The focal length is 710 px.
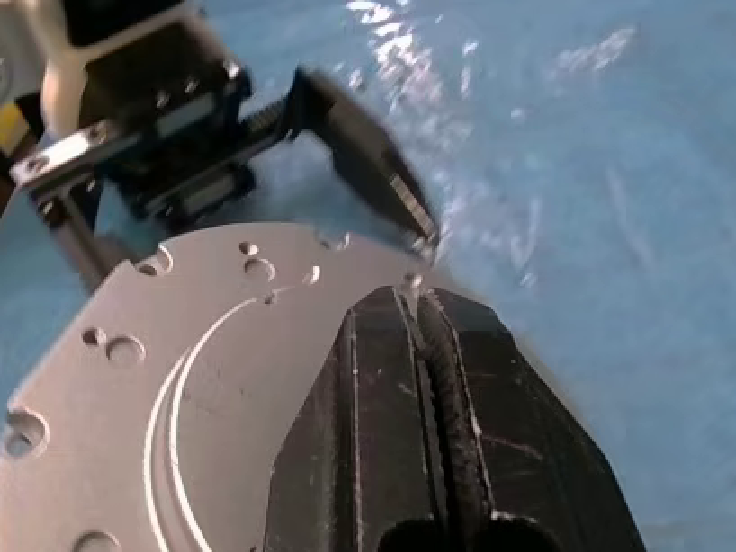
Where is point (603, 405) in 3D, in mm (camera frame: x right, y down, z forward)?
(58, 32, 180)

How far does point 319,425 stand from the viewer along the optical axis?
0.07 meters

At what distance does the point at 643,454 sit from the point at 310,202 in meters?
0.13

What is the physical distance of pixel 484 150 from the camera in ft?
0.85

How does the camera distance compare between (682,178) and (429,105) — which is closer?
(682,178)

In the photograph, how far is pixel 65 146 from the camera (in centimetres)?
19.9

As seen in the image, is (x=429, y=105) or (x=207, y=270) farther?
(x=429, y=105)

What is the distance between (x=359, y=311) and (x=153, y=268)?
0.04 m

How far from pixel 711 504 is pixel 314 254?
0.10 m

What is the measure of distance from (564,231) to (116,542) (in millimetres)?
172

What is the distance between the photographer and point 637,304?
19.9cm

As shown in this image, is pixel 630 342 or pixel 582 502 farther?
pixel 630 342

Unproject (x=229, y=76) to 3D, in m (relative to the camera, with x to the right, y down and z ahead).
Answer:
(-0.042, -0.060, 0.211)

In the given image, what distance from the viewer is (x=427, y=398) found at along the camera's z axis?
7.5 cm

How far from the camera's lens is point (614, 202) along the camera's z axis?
229 millimetres

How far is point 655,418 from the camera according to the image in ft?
0.57

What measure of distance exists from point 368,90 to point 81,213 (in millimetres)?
148

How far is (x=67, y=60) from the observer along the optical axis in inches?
7.94

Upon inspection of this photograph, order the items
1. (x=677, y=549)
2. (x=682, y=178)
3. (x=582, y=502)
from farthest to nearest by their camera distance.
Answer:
(x=682, y=178) → (x=677, y=549) → (x=582, y=502)

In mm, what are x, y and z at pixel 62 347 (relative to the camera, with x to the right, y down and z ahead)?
(-44, 11, 102)

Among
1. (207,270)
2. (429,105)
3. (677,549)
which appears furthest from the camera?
(429,105)

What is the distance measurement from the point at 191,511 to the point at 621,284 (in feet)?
0.50

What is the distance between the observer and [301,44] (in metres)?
0.35
